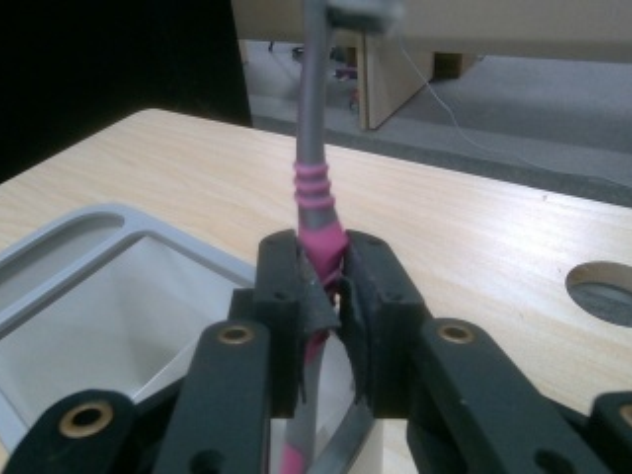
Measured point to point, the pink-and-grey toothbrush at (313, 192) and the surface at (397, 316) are 4 centimetres apart.
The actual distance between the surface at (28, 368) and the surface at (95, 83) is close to 92 centimetres.
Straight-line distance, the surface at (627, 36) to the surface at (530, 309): 123 centimetres.
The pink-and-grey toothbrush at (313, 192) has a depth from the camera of 10 centimetres.
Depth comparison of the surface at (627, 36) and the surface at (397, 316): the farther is the surface at (627, 36).
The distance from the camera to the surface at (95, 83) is 89 centimetres.
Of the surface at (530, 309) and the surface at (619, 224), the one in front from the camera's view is the surface at (530, 309).
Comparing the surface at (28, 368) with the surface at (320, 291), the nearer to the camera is the surface at (320, 291).
